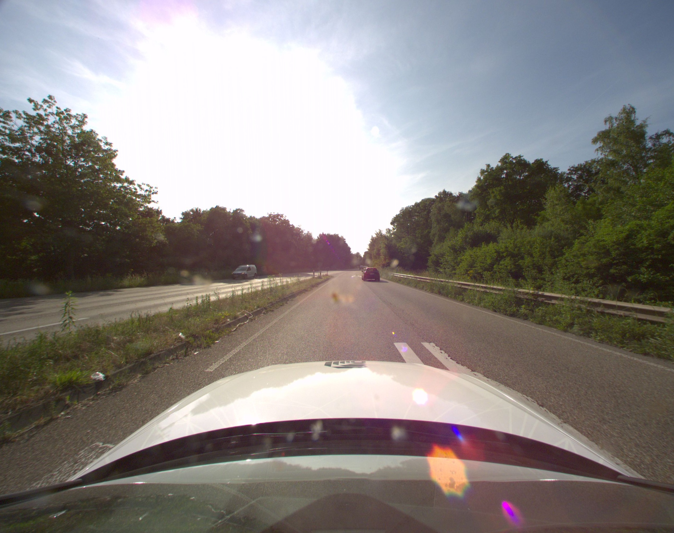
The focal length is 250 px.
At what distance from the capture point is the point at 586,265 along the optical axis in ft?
41.1

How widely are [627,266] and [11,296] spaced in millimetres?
30777

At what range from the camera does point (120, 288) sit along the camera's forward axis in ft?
63.0

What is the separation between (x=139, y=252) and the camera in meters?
32.0

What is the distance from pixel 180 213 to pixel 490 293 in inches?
1815

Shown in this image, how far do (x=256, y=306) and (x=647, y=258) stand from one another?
16.1 m

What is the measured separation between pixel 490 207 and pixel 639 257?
1079 inches

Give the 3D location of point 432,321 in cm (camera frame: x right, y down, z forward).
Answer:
(259, 158, 718)

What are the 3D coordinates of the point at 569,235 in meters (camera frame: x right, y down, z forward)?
(19.90, -2.49, 21.99)

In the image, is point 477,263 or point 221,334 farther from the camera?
point 477,263

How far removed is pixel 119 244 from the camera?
26182 mm

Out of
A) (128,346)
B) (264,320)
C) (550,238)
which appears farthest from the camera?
(550,238)

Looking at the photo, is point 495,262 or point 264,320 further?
point 495,262

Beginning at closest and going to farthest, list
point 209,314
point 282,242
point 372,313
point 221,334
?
point 221,334, point 209,314, point 372,313, point 282,242

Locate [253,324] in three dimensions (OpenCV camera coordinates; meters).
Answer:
(-2.38, 1.58, 6.77)

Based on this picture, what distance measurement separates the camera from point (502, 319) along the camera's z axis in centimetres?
740

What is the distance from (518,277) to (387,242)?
34.5 m

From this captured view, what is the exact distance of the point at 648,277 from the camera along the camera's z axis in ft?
34.7

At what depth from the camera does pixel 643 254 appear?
35.5 ft

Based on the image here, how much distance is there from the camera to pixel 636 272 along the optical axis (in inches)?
428

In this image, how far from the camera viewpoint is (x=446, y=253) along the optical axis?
33466mm

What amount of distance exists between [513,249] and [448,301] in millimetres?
13026

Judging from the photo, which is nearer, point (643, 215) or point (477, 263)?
point (643, 215)
